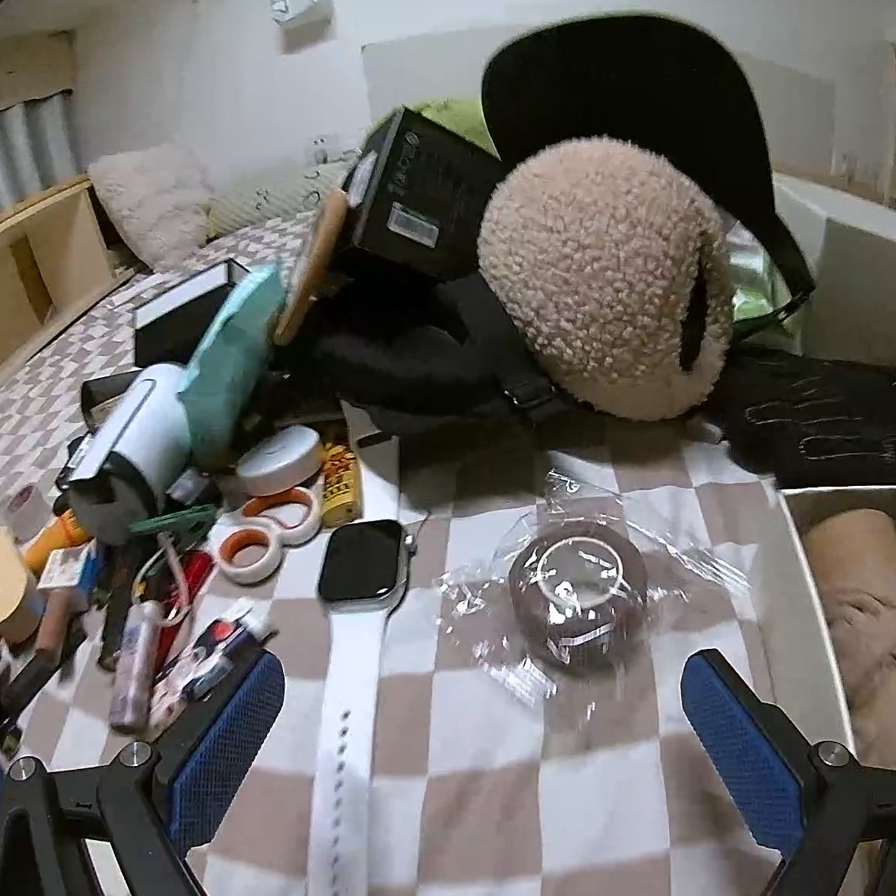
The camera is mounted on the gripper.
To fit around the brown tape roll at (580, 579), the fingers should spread 0.046 m.
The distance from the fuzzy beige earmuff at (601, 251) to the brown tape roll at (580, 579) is 0.136 m.
